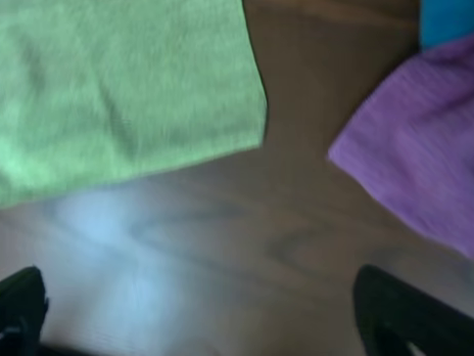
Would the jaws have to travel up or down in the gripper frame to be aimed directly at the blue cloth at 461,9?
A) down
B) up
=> B)
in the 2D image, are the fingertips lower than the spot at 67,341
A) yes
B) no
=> B)
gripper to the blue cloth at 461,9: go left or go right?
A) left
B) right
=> B)
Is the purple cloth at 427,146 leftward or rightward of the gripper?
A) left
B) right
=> B)
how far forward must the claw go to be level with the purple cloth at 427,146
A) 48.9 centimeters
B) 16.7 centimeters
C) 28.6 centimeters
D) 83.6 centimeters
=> B)
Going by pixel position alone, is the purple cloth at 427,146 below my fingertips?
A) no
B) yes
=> A)
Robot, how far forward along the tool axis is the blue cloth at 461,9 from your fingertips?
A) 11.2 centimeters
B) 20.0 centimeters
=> B)
